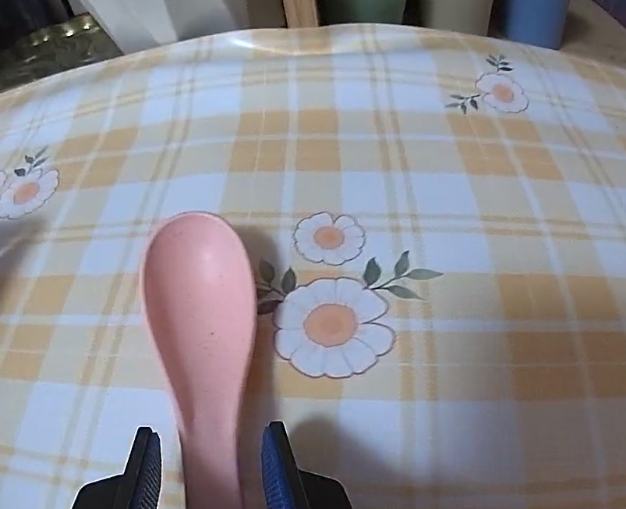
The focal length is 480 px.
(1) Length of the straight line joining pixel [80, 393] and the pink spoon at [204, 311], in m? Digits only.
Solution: 0.051
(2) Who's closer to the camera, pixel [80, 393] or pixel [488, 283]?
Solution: pixel [80, 393]
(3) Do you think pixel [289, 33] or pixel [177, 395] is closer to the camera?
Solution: pixel [177, 395]
